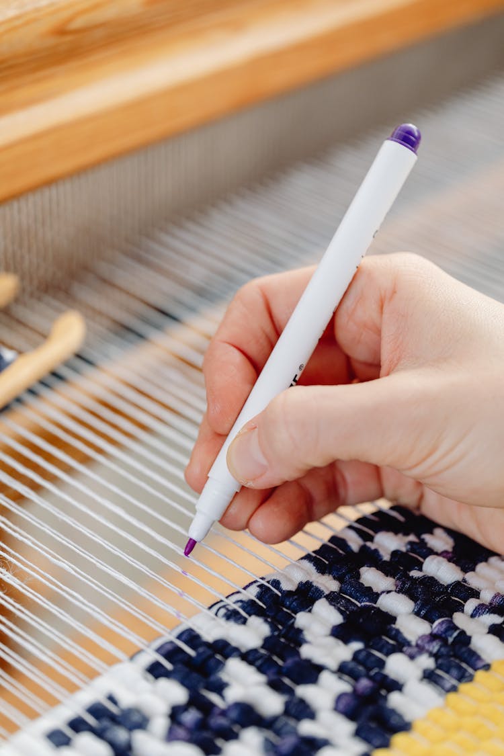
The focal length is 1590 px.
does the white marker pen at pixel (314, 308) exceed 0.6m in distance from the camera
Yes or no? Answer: no
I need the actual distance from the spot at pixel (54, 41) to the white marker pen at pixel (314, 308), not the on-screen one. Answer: 0.124m
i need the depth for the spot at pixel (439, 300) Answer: 0.409m
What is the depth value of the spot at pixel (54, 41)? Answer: 0.477m
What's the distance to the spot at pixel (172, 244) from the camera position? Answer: 0.590m
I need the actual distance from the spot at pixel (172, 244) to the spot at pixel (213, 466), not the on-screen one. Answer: 0.188m
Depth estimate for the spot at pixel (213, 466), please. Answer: 0.418m
